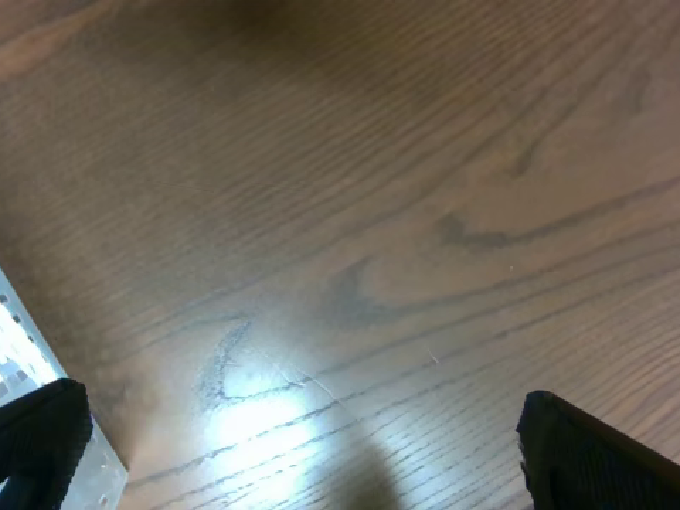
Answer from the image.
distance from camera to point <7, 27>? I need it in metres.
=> 0.231
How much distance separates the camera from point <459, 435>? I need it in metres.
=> 0.294
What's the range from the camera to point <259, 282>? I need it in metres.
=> 0.266
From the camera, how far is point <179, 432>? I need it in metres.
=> 0.273
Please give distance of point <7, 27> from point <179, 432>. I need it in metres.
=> 0.249
